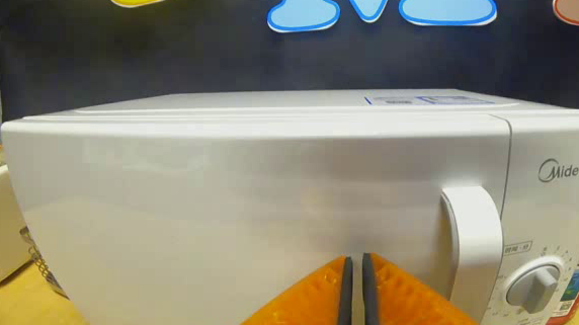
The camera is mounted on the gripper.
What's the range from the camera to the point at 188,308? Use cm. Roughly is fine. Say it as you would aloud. eighteen centimetres
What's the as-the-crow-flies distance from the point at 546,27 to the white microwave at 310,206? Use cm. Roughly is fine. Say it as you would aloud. fifty-one centimetres
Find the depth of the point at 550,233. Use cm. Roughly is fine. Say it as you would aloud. thirteen centimetres
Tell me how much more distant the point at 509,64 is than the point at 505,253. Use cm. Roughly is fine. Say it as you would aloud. twenty-six centimetres
